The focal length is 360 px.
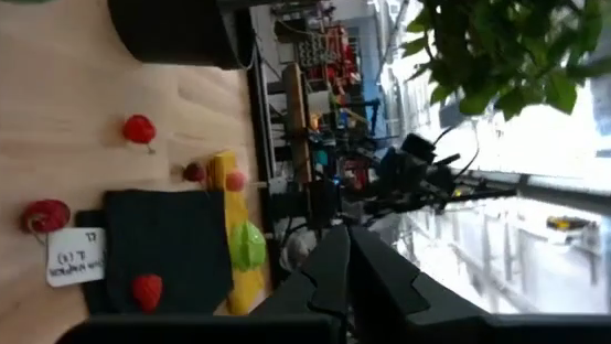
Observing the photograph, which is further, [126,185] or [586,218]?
[586,218]

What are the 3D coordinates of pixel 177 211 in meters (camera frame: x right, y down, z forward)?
(-0.133, 0.041, 0.375)

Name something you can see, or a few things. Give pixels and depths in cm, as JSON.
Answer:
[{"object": "white tag", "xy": [74, 255], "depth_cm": 23.6}]

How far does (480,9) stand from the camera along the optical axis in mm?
282

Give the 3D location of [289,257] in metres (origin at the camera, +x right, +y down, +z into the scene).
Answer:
(-0.035, 0.191, 0.794)

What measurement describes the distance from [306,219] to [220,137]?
30.1 cm

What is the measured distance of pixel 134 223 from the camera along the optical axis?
29.9 cm

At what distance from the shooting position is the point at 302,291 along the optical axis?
0.213ft

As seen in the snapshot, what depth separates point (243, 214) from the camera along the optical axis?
1.931 ft

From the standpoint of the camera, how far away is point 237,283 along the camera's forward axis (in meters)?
0.51

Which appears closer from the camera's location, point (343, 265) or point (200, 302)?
point (343, 265)

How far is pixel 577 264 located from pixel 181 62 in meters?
3.25

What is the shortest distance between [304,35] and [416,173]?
14.778ft

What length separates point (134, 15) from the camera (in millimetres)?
308

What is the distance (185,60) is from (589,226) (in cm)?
307.8

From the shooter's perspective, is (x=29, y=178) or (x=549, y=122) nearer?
(x=29, y=178)

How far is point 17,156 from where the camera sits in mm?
210

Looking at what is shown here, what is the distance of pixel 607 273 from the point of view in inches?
75.02
